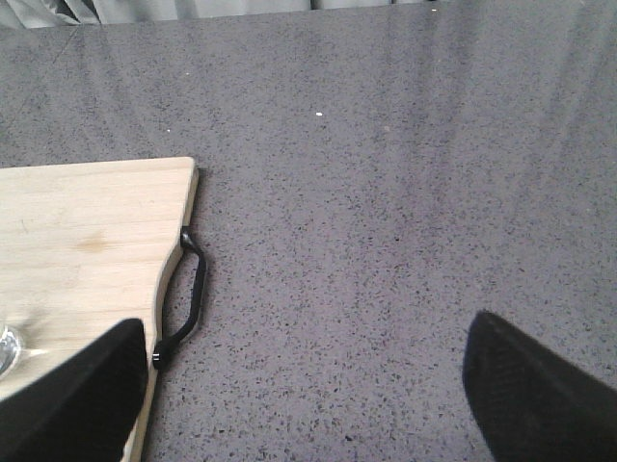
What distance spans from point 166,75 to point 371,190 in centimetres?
30.7

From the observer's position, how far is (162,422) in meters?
0.281

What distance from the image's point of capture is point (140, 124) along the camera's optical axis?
49.1cm

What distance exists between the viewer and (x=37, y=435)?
69mm

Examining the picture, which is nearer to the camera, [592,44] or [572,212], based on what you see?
[572,212]

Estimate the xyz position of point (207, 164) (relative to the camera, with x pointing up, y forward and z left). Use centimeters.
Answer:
(5.3, 44.2, 9.8)

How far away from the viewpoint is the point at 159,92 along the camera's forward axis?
0.532 m

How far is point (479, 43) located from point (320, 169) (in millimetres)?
283

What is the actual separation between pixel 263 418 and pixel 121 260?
15.5 cm

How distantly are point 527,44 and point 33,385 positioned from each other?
60.2 centimetres

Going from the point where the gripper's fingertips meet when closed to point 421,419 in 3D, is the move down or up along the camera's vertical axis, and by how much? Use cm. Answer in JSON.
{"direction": "down", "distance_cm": 8.2}

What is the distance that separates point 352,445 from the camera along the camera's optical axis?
0.872 feet

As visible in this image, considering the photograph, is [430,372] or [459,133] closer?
[430,372]

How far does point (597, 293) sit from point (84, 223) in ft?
1.240

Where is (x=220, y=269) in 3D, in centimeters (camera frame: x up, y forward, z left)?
(-3.7, 35.5, 6.9)

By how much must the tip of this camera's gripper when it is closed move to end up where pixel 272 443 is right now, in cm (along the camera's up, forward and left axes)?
(-9.4, 15.2, 2.3)

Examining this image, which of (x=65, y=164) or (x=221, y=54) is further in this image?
(x=221, y=54)

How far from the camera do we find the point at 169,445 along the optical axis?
10.70 inches

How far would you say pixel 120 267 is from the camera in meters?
0.341

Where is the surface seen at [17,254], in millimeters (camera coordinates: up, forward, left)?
(-25, 355, 220)

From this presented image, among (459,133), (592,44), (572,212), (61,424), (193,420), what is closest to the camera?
(61,424)

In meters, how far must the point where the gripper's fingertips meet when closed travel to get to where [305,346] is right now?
0.197

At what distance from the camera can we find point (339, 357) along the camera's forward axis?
30.2cm

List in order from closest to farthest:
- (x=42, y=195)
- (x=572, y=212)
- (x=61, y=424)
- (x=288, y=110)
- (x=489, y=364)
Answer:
(x=61, y=424) → (x=489, y=364) → (x=572, y=212) → (x=42, y=195) → (x=288, y=110)

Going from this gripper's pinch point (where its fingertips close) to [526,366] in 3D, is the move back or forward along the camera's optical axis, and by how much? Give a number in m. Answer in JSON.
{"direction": "back", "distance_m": 0.029}

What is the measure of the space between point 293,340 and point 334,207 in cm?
12.5

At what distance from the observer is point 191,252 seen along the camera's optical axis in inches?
14.47
